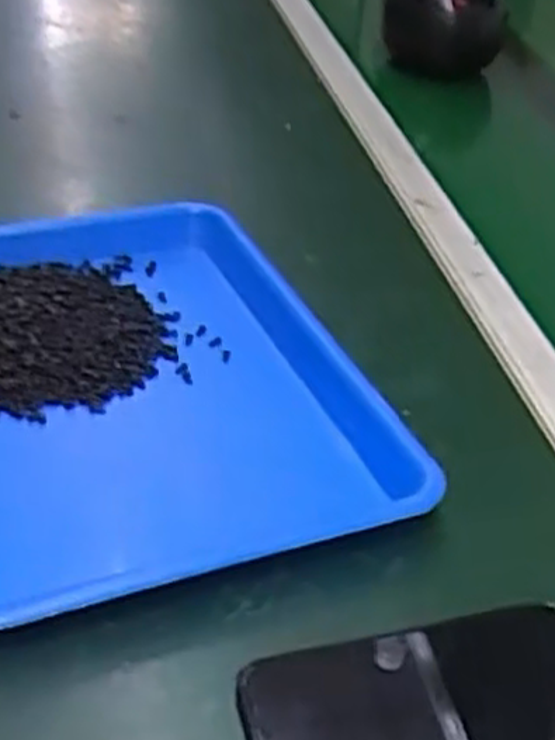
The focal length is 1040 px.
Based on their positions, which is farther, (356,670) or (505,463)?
(505,463)

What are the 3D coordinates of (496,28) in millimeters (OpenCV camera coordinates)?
(211, -327, 1004)

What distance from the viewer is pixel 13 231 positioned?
0.678 m

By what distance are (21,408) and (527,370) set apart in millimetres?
306

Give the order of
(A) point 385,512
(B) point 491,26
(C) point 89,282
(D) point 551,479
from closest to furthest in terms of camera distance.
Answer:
(A) point 385,512, (D) point 551,479, (C) point 89,282, (B) point 491,26

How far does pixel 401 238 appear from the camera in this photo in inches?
32.49

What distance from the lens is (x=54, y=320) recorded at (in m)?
0.633

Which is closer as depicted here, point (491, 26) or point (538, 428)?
point (538, 428)

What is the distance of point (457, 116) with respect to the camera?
102.9 centimetres

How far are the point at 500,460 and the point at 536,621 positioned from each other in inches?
5.00

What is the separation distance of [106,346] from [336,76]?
0.549 meters

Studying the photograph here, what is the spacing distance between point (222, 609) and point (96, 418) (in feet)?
0.511

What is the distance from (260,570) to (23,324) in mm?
226

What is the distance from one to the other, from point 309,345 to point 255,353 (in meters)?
0.034

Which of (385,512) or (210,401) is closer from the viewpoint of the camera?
(385,512)

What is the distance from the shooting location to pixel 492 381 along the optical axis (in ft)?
2.081

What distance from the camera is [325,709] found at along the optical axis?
16.76 inches

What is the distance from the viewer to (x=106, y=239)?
72.2cm

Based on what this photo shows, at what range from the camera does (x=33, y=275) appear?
0.669m

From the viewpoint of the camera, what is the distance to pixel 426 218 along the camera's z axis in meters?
0.805

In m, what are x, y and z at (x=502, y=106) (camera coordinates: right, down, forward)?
(0.219, -0.256, 1.014)

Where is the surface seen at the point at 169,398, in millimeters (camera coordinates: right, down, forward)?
(-62, 17, 601)

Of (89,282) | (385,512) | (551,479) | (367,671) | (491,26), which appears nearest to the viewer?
(367,671)
